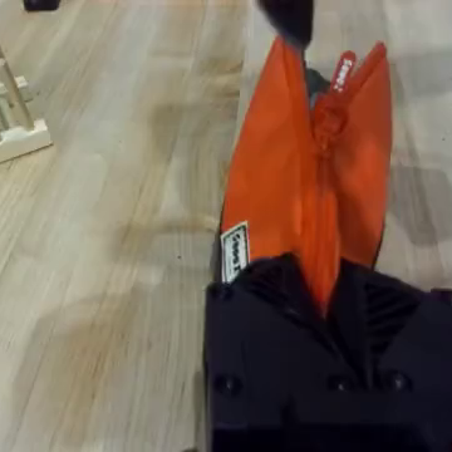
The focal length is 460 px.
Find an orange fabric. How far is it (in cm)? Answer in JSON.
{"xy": [293, 181], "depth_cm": 20.0}
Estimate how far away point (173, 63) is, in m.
0.423
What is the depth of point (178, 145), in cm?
35.6
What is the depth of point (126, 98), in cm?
39.5
